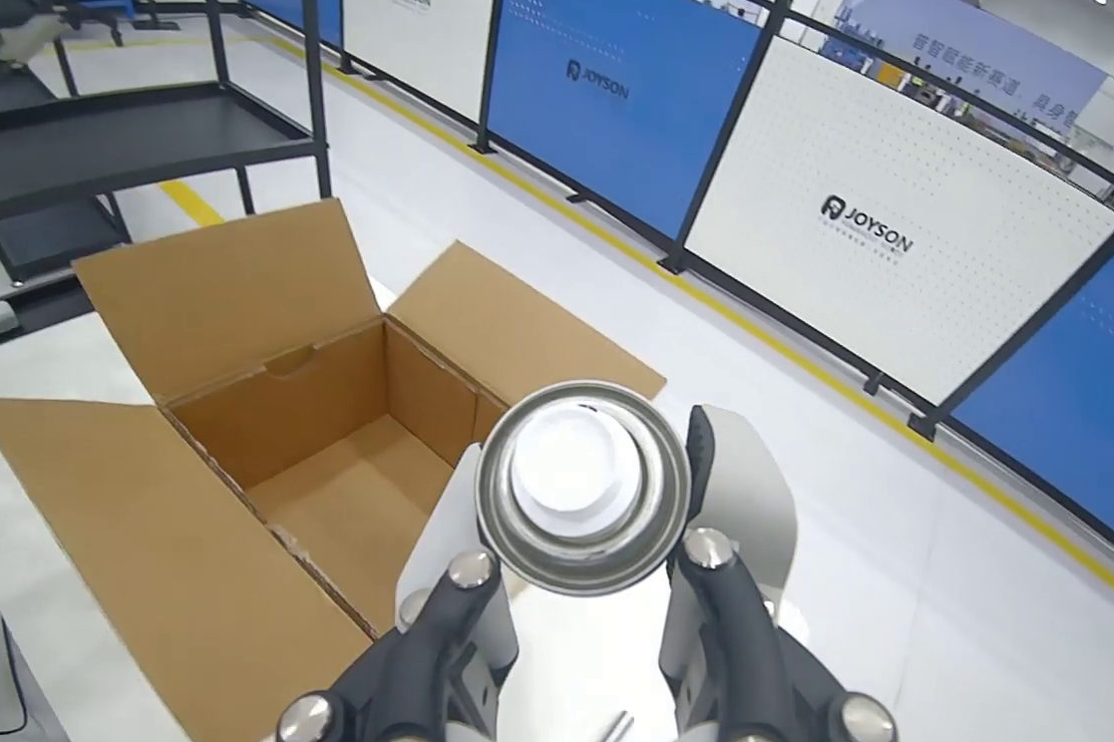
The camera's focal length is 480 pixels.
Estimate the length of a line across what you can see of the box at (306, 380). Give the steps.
True size: about 44.2 cm
Edges: (85, 578), (459, 244)
Apparent size = sqrt((459 - 85)^2 + (578 - 244)^2) = 501 px
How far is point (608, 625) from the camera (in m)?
0.531
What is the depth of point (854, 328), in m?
2.248
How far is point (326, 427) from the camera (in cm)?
56.7
